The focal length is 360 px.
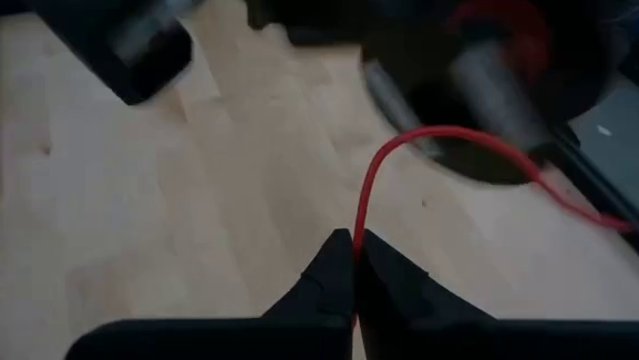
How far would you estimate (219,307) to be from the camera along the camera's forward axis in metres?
0.282

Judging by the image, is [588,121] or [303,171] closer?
[303,171]

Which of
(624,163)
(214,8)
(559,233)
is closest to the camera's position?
(559,233)

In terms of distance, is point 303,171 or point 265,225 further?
point 303,171

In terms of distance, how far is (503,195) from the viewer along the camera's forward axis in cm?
35.9

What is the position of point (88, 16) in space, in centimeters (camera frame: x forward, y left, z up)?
(10.0, 6.5, 4.6)

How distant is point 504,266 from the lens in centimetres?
31.8

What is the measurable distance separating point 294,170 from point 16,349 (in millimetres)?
255

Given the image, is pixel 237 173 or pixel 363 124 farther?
pixel 363 124

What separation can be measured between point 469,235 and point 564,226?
9.9 centimetres

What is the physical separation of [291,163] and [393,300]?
0.301 metres

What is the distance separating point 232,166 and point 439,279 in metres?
0.217

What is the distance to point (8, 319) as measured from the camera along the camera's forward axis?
0.870 ft

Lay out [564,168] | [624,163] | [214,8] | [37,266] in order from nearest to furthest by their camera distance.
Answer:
[37,266], [564,168], [214,8], [624,163]

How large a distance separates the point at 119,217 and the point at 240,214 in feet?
0.349

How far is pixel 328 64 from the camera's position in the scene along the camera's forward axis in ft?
1.452

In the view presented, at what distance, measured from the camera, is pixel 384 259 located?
0.082 meters

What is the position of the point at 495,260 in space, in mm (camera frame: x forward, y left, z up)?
(320, -157, -72)

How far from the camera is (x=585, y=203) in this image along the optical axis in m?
0.361

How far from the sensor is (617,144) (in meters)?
1.491

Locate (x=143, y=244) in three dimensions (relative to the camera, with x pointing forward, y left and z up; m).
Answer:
(0.305, 0.150, -0.055)

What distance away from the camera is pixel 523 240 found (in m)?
0.333

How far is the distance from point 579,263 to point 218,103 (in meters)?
0.390
